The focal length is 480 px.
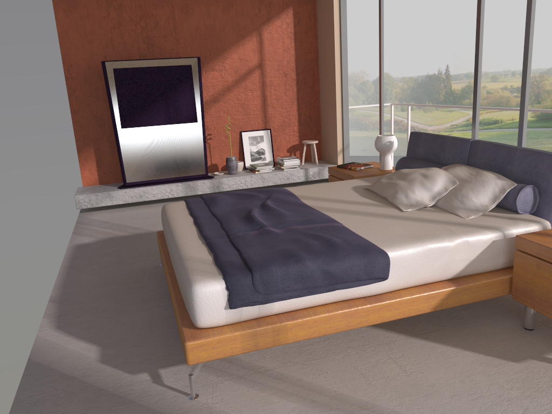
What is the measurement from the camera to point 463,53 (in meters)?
21.0

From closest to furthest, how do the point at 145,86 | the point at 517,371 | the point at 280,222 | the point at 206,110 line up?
1. the point at 517,371
2. the point at 280,222
3. the point at 145,86
4. the point at 206,110

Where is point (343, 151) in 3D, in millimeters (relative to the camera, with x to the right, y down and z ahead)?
(968, -791, 6840)

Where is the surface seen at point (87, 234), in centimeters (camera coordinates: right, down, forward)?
(-206, 30, 521)

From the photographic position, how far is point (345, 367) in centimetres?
253

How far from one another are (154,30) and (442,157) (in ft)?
13.8

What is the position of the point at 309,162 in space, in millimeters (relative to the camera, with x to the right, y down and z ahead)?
(503, -674, 7248)

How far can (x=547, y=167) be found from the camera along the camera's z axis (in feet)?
9.90

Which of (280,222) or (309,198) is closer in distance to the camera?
(280,222)

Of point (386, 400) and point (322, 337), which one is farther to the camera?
point (322, 337)

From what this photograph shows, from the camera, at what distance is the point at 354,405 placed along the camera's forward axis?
223 centimetres

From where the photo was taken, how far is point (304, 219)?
3145 mm

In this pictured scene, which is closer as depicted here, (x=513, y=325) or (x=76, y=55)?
(x=513, y=325)

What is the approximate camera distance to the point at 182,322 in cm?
247

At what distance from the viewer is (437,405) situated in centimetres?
219

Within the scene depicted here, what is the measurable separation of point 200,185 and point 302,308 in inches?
161

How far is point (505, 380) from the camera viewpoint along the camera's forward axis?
2341 mm

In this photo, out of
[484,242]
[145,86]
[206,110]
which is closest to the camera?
[484,242]

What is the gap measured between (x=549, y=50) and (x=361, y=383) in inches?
859

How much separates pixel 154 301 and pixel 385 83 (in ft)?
69.2

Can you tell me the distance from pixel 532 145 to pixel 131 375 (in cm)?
2223

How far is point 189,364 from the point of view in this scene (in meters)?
2.30

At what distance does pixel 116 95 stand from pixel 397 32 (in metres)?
18.8
